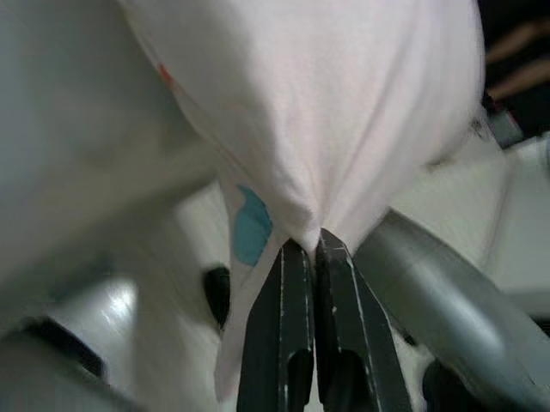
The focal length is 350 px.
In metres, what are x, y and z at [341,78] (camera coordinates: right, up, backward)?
(0.018, 0.035, -0.095)

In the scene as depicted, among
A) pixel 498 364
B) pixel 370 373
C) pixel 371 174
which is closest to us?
pixel 370 373

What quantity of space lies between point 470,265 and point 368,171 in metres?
0.27

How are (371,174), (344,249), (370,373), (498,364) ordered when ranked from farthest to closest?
1. (498,364)
2. (371,174)
3. (344,249)
4. (370,373)

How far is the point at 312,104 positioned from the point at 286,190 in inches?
0.95

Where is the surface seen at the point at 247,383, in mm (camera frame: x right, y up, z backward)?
(-5, -32, -63)

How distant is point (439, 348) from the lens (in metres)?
0.29

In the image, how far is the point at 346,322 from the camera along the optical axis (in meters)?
0.07

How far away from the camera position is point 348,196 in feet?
0.34

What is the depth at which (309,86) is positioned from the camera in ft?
0.29

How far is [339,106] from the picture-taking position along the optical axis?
0.312 feet

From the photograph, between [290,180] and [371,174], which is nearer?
[290,180]

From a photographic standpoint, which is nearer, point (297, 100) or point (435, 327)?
point (297, 100)

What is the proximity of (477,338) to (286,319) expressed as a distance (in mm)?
260

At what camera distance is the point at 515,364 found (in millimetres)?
252

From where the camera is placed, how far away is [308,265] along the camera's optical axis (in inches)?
3.27

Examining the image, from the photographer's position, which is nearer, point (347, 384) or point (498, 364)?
point (347, 384)

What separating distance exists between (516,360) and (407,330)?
8.0 cm

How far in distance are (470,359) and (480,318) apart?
32mm

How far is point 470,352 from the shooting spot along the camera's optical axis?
0.27 m

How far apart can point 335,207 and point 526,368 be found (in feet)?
0.81

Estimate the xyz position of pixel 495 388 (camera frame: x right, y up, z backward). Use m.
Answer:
(0.160, -0.132, -0.252)

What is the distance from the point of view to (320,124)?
3.58 inches
